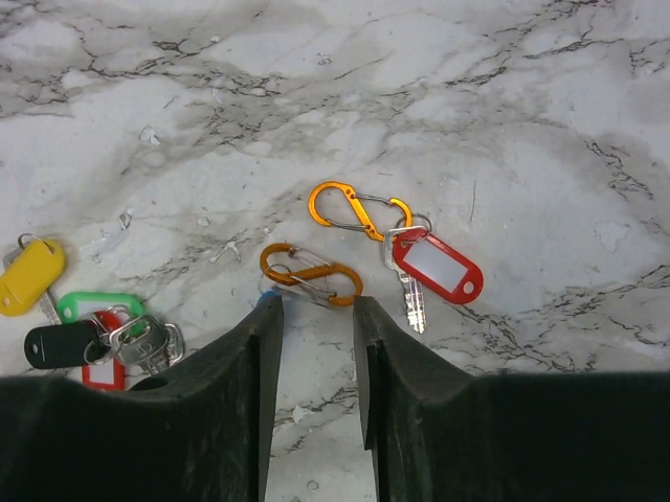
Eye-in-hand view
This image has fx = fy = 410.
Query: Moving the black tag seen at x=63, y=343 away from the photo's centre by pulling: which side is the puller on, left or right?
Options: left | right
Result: left
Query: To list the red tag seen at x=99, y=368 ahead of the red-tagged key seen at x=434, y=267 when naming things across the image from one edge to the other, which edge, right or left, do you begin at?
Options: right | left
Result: left
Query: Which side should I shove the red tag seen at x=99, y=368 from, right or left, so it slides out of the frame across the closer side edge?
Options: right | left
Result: right
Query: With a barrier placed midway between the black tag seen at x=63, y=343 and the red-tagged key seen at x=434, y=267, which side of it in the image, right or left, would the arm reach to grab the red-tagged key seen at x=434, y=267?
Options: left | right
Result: right
